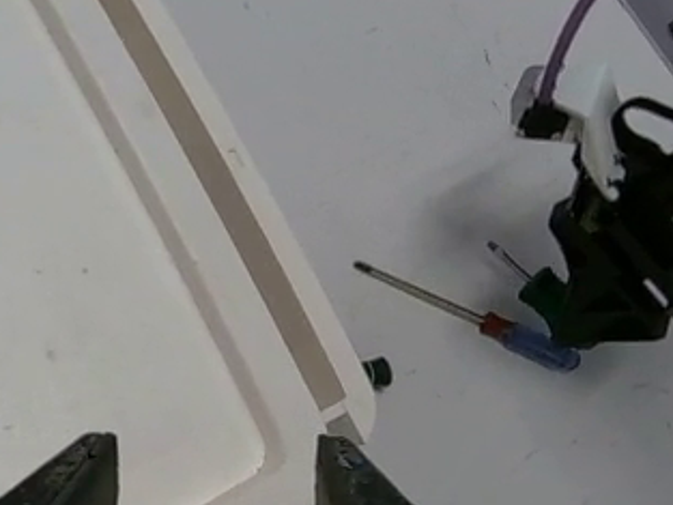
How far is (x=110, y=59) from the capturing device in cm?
25.7

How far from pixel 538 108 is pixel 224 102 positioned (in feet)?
0.670

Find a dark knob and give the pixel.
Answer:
[379, 368]

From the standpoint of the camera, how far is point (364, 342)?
0.544 m

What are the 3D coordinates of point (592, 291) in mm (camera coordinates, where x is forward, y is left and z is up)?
(518, -150, -24)

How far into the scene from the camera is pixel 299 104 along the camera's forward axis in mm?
594

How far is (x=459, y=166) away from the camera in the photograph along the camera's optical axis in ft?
2.073

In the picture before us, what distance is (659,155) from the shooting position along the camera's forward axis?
48.4 cm

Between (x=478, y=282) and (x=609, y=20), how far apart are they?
0.304 m

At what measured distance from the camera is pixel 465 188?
627 mm

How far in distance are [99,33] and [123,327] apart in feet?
0.302

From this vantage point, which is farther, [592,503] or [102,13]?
[592,503]

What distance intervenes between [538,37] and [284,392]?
1.796ft

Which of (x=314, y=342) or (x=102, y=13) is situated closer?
(x=102, y=13)

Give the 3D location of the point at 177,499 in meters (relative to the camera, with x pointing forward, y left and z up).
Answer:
(0.220, 0.043, -0.067)

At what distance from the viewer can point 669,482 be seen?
608 millimetres

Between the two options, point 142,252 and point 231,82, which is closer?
point 142,252

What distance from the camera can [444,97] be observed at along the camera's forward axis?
0.650m
